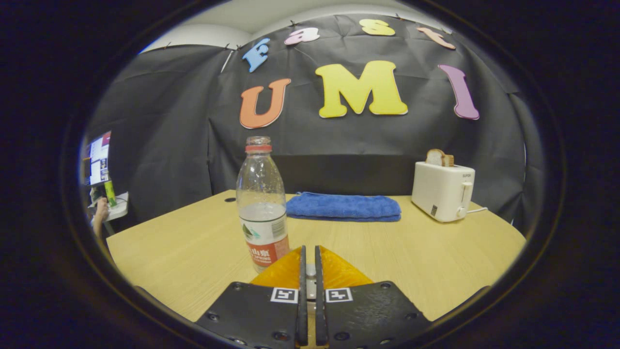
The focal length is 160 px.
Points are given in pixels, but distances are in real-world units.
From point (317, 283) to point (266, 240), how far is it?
0.334 ft

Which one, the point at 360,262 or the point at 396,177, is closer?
the point at 360,262

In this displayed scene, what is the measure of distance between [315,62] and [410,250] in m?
0.874

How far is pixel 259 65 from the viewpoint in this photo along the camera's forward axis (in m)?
0.678

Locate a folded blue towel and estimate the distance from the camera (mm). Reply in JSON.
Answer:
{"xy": [344, 206], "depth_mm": 438}

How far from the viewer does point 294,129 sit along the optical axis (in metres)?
0.631

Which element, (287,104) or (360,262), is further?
(287,104)

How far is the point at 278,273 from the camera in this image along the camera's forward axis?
0.296 feet

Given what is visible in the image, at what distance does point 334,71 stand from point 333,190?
1.937 ft

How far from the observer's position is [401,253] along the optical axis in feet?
0.763

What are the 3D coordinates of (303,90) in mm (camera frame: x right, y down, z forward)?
(-39, -447, 601)

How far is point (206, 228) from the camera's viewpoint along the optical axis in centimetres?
33.7

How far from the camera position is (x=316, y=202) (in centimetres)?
47.7

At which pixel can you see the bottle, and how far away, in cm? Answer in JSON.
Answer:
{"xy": [261, 203], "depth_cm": 15.9}

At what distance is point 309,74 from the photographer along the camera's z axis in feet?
1.888

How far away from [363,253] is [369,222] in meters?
0.147

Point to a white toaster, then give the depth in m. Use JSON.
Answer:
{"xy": [443, 189], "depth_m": 0.294}

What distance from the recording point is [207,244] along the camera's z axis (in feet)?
0.862

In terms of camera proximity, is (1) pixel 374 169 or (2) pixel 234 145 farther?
(2) pixel 234 145

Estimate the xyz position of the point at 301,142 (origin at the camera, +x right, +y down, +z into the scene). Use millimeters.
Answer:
(-44, -165, 626)
